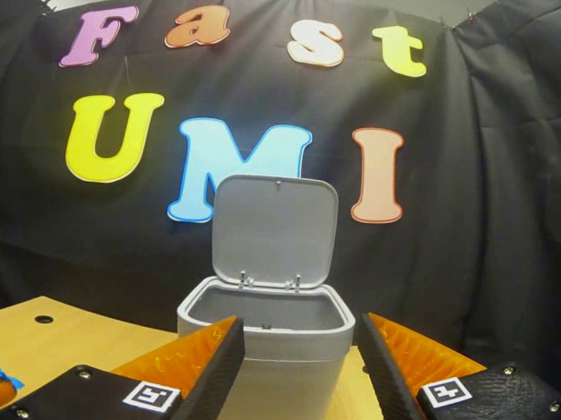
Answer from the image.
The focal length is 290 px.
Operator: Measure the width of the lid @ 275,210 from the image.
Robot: ~0.19 m
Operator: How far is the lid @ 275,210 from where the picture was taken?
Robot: ~0.43 m
